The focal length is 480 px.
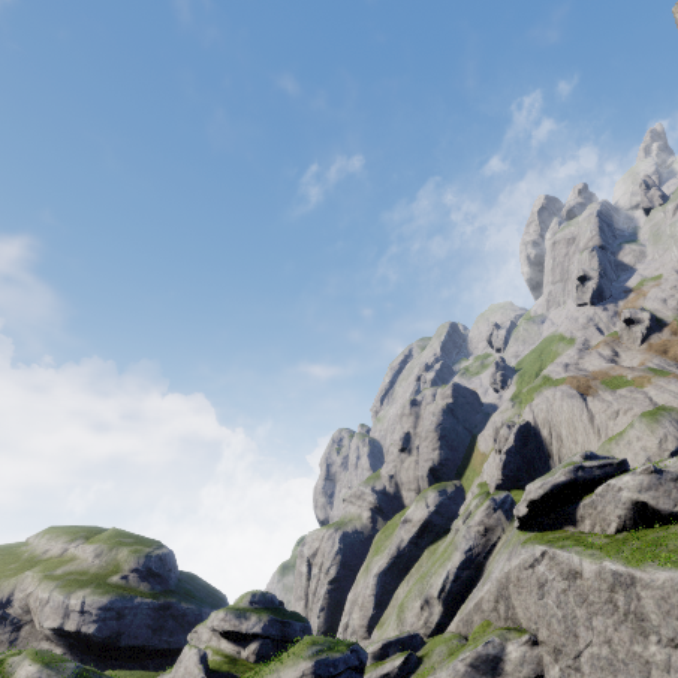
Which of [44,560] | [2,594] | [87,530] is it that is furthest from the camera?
[87,530]

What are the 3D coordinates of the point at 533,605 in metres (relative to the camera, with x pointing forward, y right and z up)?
(31.59, 14.02, -19.16)

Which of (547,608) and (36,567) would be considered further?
(36,567)

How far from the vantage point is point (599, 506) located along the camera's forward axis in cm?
3333

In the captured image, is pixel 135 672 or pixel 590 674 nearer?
pixel 590 674

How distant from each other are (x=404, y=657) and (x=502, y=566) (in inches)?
412

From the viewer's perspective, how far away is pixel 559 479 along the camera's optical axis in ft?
117

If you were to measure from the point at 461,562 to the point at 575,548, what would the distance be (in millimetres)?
17052

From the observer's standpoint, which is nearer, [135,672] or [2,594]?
[135,672]

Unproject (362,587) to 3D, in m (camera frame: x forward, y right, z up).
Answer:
(62.29, 3.47, -34.10)

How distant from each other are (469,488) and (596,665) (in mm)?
44816

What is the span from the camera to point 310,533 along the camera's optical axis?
74129mm

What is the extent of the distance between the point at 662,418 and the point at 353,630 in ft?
149

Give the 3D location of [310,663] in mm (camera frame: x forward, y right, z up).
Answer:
(28191, -1682, -20273)

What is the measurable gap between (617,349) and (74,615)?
3134 inches

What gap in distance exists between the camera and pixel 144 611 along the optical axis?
51269mm

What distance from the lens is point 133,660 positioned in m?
50.5

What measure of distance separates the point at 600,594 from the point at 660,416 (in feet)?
88.2

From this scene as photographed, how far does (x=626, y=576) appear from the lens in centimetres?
2613

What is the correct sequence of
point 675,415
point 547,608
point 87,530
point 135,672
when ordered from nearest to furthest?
point 547,608, point 135,672, point 675,415, point 87,530

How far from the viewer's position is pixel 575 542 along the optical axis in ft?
105

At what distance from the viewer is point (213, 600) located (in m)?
62.7

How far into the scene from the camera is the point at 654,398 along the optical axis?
52819mm
